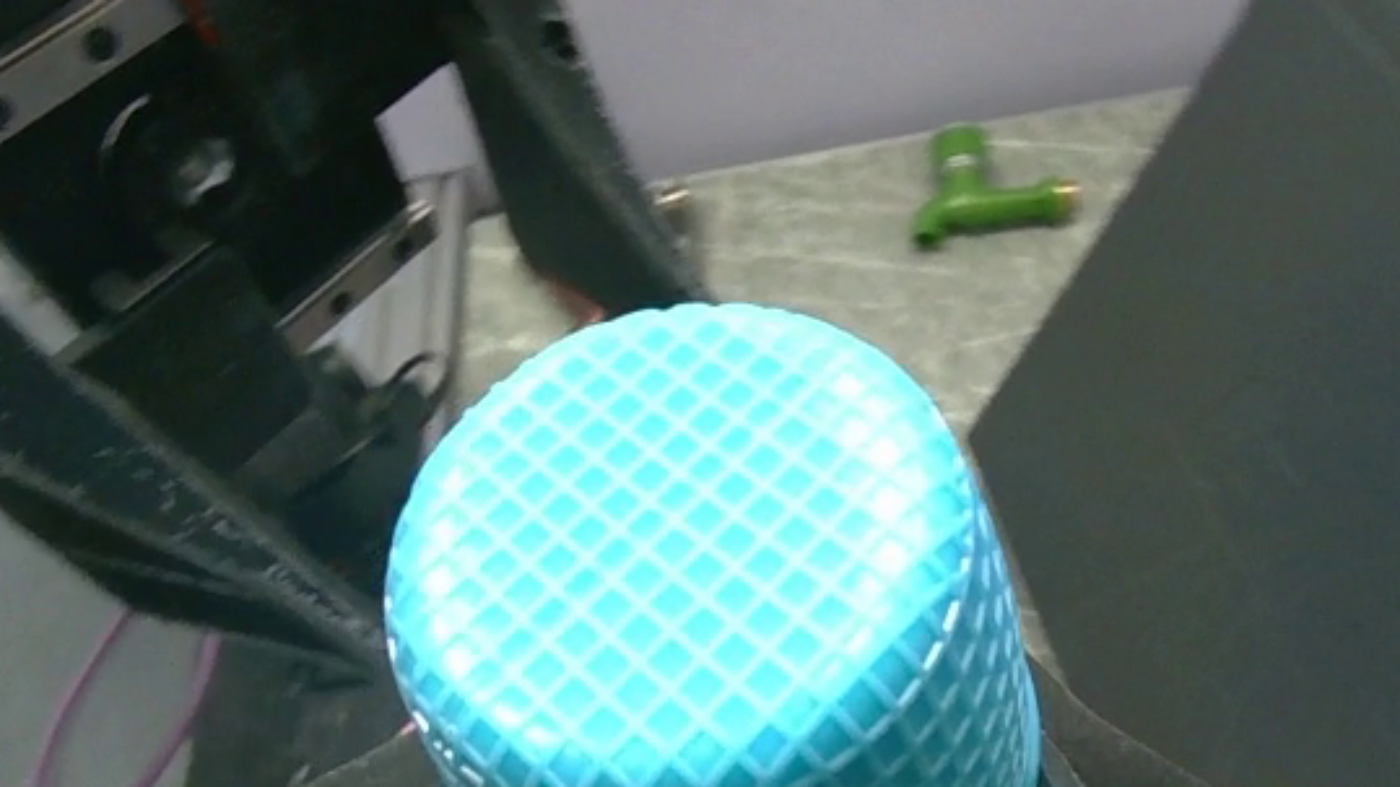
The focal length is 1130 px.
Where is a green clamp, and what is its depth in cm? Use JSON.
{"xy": [970, 209], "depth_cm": 70.9}
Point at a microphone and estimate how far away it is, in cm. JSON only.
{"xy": [702, 611], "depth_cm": 6.7}
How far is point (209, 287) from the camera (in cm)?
21.3
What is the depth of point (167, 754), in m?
0.574
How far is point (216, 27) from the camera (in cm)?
19.0
